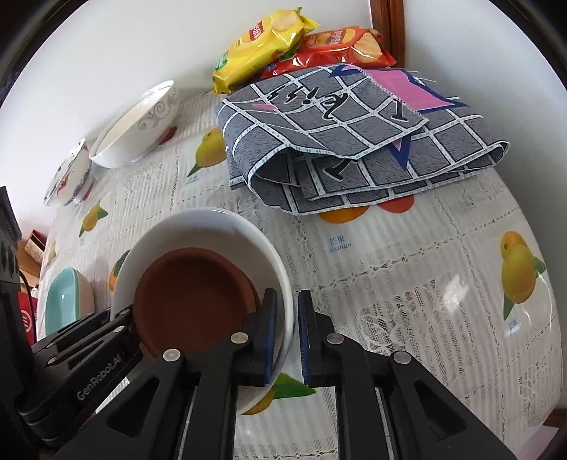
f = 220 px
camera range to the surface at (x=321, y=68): 18.9 cm
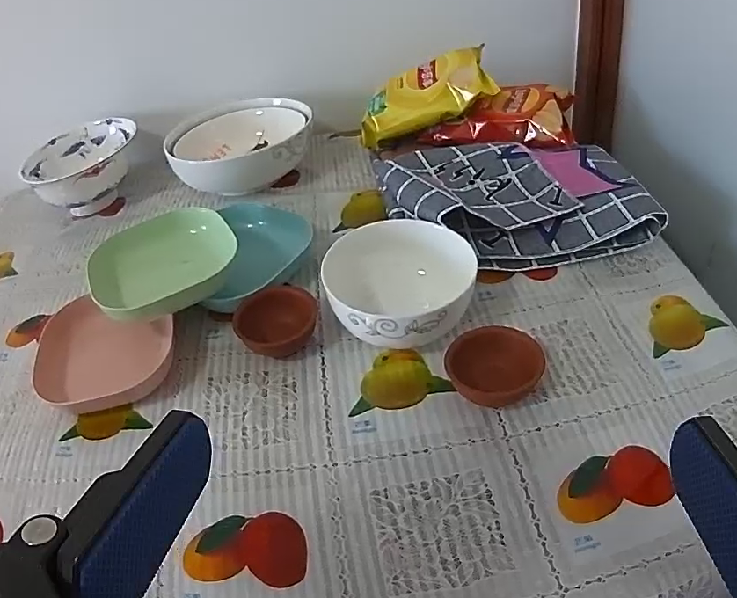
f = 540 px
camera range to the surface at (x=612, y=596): 26.6 cm
